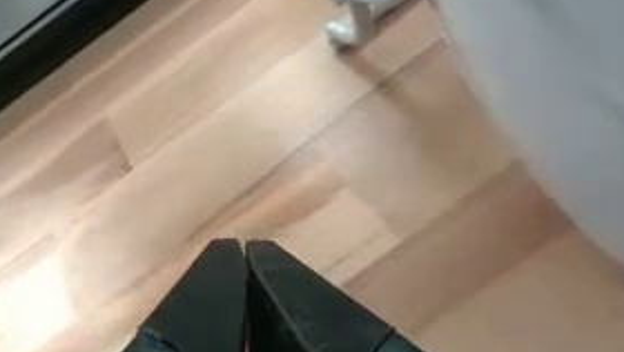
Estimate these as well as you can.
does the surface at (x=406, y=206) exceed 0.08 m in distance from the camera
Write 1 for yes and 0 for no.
1
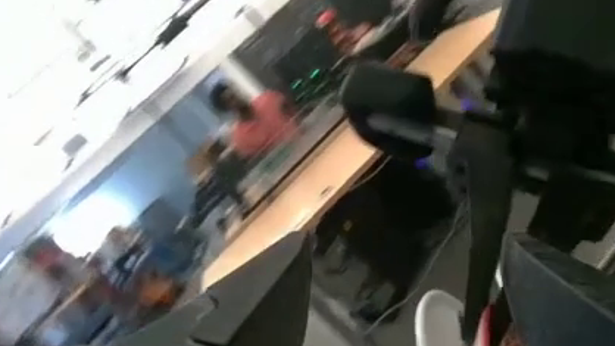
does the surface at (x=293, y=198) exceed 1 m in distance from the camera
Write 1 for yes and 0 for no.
1
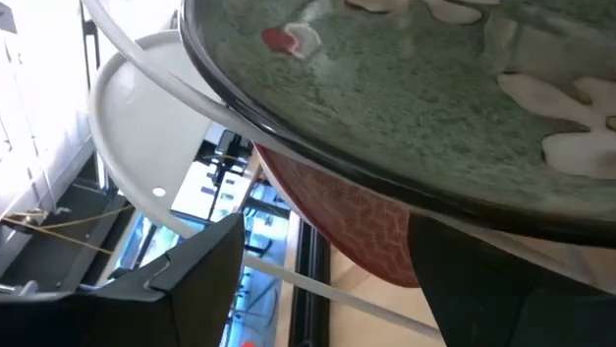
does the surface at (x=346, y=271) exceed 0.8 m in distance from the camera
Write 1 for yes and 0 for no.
0
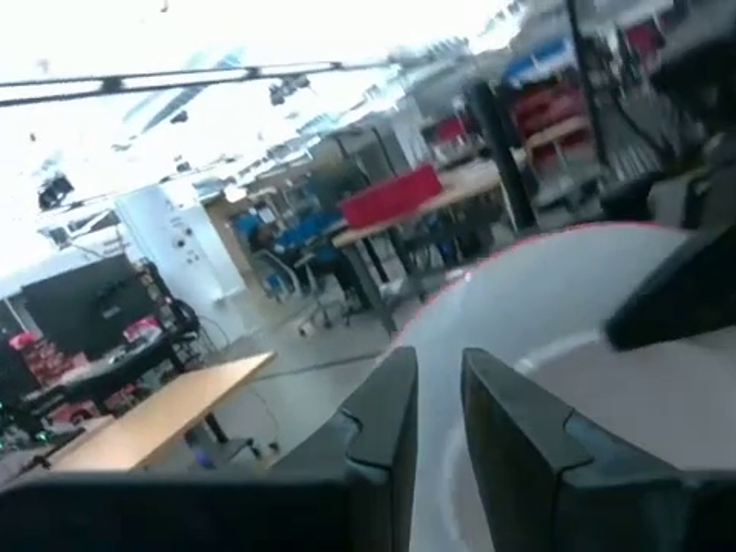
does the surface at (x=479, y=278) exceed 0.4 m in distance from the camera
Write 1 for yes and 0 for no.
0
